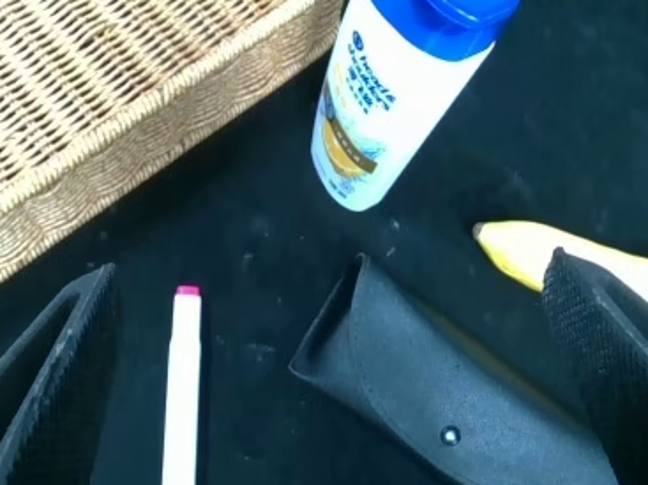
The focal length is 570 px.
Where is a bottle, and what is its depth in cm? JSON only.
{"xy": [414, 44], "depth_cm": 18.6}
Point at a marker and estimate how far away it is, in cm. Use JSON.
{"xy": [182, 387], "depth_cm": 28.9}
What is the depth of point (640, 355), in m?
0.09
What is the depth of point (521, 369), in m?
0.32
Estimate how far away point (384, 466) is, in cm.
29.9
